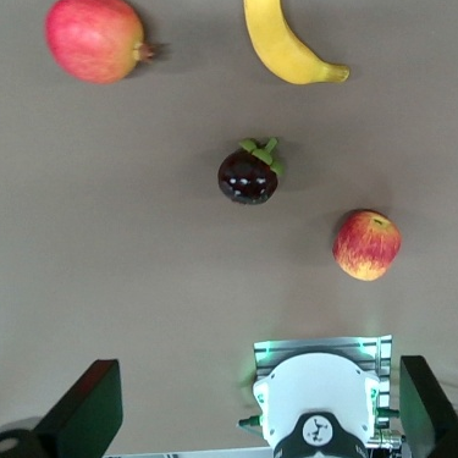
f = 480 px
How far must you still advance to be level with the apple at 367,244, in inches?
13.3
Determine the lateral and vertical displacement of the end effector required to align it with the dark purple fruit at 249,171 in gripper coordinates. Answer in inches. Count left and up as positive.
(+1.3, +2.1)
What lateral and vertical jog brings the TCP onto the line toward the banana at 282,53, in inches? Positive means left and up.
(+0.0, +6.3)
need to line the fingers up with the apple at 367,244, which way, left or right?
right
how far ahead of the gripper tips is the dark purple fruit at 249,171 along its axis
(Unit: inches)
12.2
